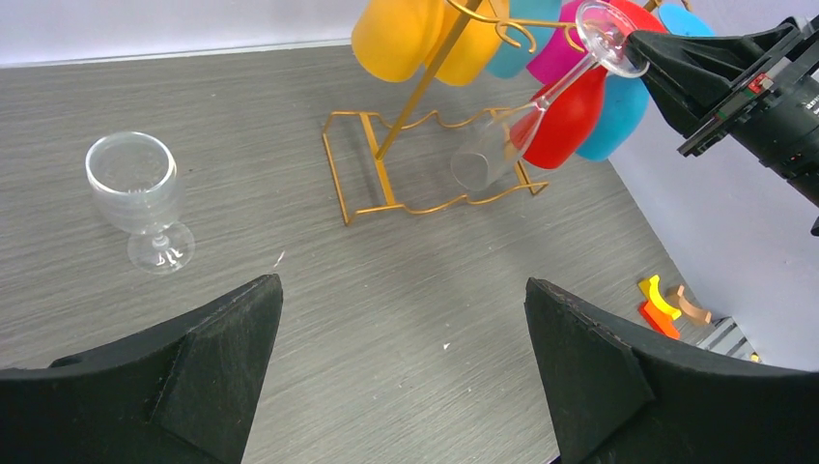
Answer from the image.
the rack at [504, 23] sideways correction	7.7 cm right.
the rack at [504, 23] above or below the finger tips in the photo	Above.
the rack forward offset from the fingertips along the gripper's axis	24.5 cm.
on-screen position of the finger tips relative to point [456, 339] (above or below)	Above.
